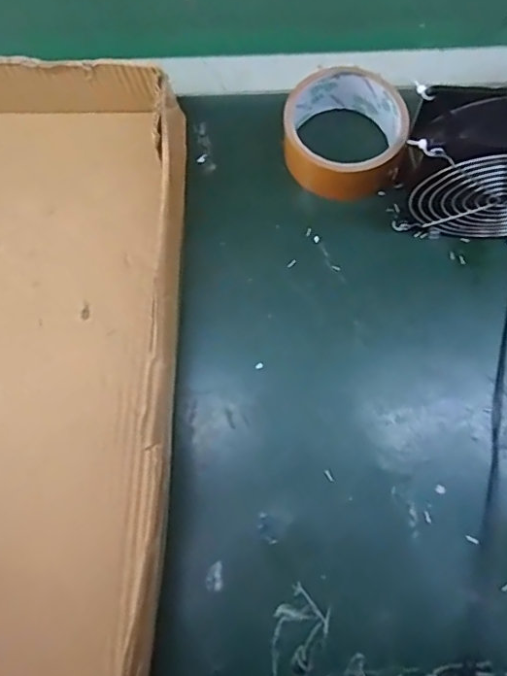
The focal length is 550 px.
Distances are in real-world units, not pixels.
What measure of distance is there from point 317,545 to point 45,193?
12.28 inches

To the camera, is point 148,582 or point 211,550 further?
point 211,550

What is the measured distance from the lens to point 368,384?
0.378m

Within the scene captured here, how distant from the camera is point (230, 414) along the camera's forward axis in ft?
1.244

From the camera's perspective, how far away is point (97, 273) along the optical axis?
0.402 m

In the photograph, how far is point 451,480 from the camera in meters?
0.362

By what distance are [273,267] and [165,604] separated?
0.218m

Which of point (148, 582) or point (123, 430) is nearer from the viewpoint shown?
point (148, 582)

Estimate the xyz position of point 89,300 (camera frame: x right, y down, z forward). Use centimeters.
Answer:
(-11.6, -2.9, 39.8)

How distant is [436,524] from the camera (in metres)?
0.357

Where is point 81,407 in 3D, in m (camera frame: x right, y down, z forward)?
(-0.114, 0.043, 0.386)

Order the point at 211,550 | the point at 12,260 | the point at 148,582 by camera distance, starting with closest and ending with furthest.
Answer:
the point at 148,582
the point at 211,550
the point at 12,260

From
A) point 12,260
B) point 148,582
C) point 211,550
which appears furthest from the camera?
point 12,260

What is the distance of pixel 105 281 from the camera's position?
0.401 m

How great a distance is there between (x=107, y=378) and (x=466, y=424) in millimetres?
242

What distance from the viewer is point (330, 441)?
0.373 m

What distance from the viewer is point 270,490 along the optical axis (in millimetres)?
371

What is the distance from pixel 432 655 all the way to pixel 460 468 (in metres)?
0.102

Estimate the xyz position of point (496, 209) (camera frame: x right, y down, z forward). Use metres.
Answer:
(0.161, -0.085, 0.343)

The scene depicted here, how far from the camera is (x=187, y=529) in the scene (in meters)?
0.366

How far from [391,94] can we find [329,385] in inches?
8.37

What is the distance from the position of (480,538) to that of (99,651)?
23.2 cm

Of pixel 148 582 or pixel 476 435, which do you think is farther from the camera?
pixel 476 435
